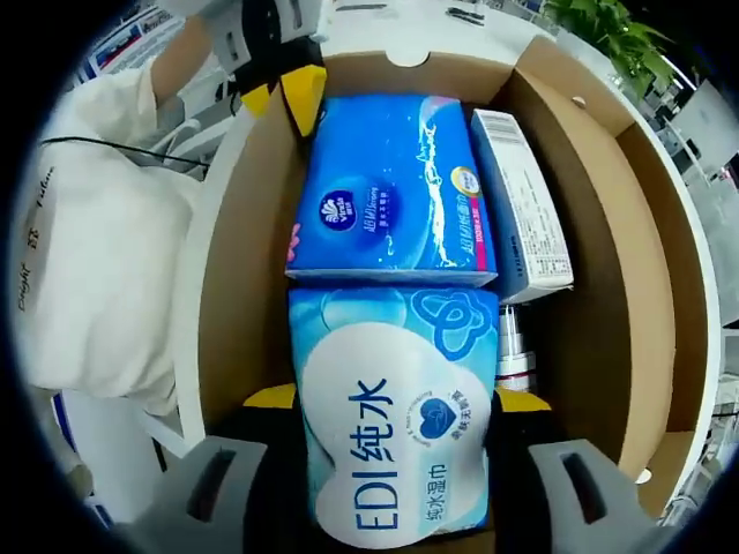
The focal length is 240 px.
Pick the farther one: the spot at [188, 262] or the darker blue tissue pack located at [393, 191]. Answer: The darker blue tissue pack located at [393, 191]
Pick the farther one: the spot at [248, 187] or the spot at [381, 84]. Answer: The spot at [381, 84]
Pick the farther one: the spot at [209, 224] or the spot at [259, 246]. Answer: The spot at [259, 246]
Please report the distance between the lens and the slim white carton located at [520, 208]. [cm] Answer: 9.9 cm
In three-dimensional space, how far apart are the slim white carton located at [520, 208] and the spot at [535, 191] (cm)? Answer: 1.7 cm
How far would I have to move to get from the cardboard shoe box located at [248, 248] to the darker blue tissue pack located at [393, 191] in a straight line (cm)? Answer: 6.9 cm
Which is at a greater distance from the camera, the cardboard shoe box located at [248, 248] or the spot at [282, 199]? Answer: The spot at [282, 199]
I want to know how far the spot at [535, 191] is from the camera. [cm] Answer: 10.2 cm
